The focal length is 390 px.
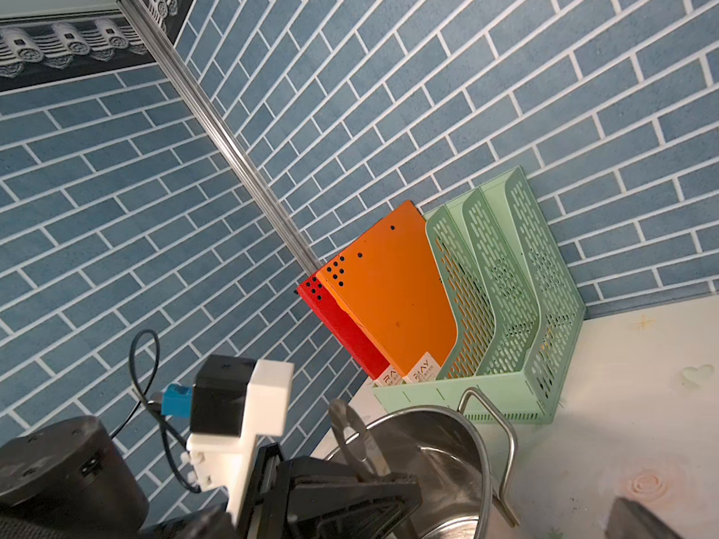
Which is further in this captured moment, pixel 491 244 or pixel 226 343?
pixel 226 343

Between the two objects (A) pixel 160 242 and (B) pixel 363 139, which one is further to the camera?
(A) pixel 160 242

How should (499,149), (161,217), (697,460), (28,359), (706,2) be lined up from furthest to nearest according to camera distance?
1. (161,217)
2. (28,359)
3. (499,149)
4. (706,2)
5. (697,460)

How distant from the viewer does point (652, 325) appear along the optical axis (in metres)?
0.535

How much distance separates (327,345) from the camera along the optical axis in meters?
1.029

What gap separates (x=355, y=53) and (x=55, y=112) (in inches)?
22.32

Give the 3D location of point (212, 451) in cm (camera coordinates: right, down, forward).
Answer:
(-8.2, 9.7, 23.0)

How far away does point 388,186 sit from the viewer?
80.7cm

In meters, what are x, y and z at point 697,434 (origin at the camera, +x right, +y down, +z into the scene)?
(0.364, 0.166, 0.366)

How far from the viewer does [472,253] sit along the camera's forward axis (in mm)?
659

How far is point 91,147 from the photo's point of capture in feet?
2.759

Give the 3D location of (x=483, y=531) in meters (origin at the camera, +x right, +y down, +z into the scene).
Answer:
(0.087, 0.170, 0.251)

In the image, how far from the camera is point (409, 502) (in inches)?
9.78

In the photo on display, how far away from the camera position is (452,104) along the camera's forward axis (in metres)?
0.646

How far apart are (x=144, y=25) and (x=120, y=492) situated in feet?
3.266

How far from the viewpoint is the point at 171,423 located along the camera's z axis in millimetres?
248

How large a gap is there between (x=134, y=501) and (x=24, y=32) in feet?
3.003

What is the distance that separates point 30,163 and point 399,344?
2.325 feet

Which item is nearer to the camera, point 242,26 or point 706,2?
point 706,2

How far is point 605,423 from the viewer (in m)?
0.452

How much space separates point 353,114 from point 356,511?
2.224ft

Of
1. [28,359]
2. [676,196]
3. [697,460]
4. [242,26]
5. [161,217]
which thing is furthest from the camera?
[161,217]

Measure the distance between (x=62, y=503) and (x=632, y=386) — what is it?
0.575m
